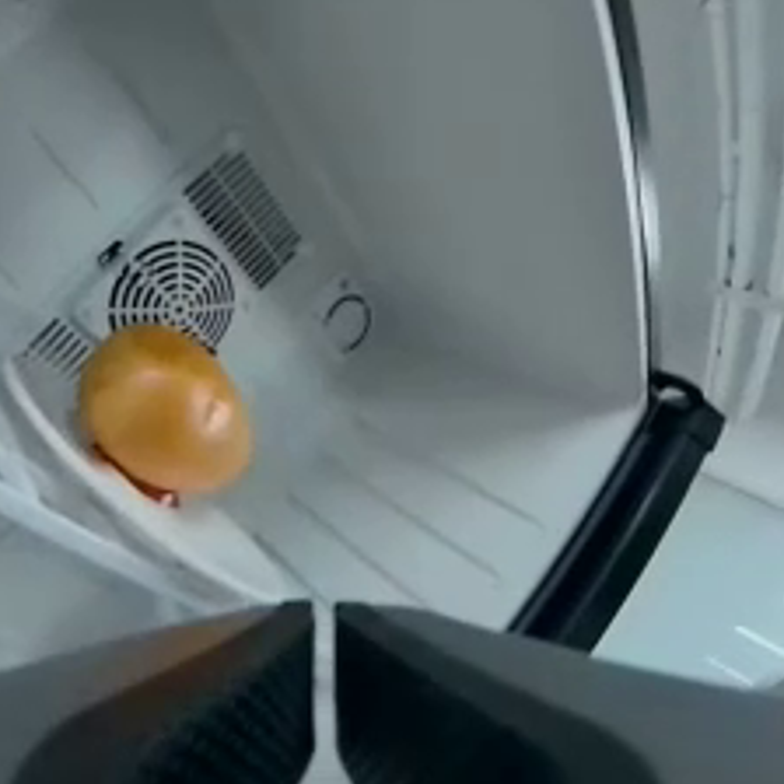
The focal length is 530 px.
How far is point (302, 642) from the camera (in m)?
0.097
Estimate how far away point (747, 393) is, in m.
2.165
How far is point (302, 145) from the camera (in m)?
0.320
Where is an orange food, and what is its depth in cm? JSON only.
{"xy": [166, 411], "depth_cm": 19.1}
